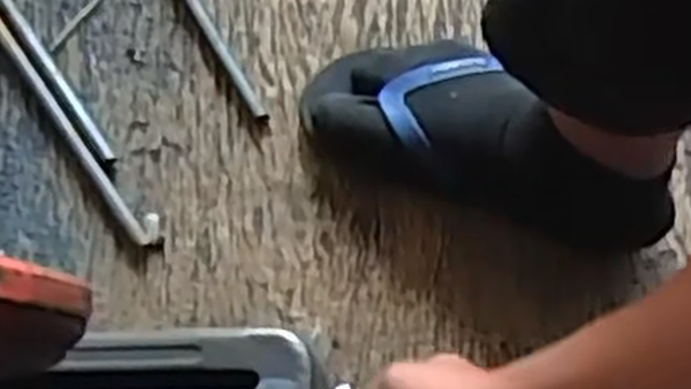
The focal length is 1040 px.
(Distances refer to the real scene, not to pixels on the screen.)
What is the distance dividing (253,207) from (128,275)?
3.83 inches

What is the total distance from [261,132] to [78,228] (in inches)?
5.70

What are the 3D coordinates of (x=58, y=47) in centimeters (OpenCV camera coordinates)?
(-21.5, -11.0, 78.2)

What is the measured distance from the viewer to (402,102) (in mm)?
704

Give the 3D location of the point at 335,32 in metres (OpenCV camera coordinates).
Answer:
(-0.007, -0.121, 0.774)

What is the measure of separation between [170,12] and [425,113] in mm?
225

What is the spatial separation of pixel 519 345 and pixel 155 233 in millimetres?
260

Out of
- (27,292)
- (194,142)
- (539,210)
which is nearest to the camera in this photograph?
(27,292)

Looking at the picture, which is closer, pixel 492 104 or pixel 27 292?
pixel 27 292

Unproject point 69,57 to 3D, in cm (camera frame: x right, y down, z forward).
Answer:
(-20.7, -10.3, 78.0)

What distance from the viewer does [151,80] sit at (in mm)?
774

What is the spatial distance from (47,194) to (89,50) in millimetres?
114

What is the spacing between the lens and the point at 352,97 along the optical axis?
0.723m

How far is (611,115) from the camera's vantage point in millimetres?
504

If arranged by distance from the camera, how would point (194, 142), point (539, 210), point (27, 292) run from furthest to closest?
point (194, 142)
point (539, 210)
point (27, 292)

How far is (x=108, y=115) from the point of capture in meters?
0.764

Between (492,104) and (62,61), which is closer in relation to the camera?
(492,104)

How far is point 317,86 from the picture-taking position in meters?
0.736

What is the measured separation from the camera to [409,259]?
72.0 cm

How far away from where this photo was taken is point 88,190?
74.5 centimetres

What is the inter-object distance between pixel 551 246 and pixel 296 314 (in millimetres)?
179

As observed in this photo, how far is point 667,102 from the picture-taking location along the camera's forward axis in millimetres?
488

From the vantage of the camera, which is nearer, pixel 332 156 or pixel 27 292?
pixel 27 292
